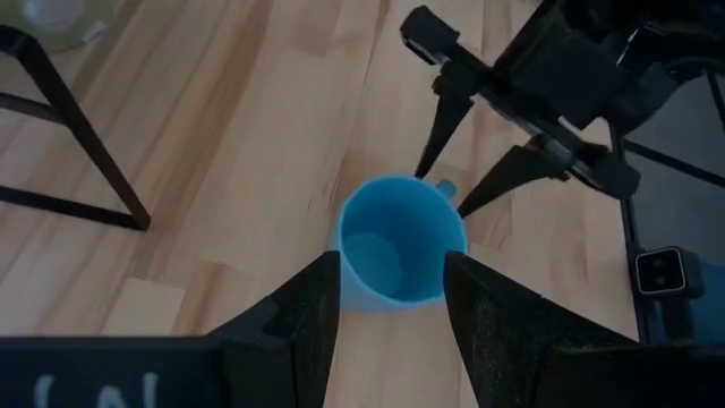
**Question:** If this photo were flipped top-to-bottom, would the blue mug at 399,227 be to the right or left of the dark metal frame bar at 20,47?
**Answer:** right

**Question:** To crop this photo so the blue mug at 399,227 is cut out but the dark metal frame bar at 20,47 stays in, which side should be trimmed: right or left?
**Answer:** right

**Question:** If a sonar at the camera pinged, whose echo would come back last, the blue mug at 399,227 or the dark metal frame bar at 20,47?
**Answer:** the blue mug

